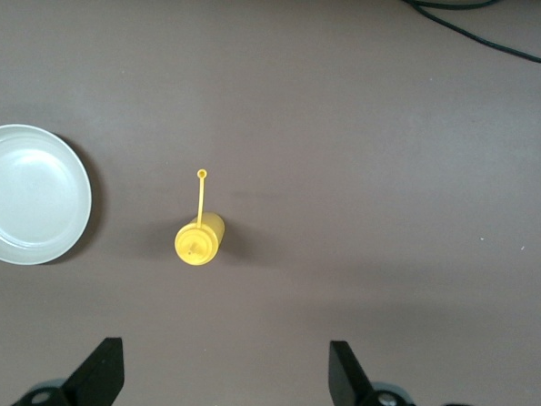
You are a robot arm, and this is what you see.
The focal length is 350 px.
The arm's lateral step to align the jaws with the yellow squeeze bottle at pixel <198, 240> is 4 cm to the left.
The forward offset of the yellow squeeze bottle at pixel <198, 240> from the gripper's fingertips along the gripper's axis is 22 cm.
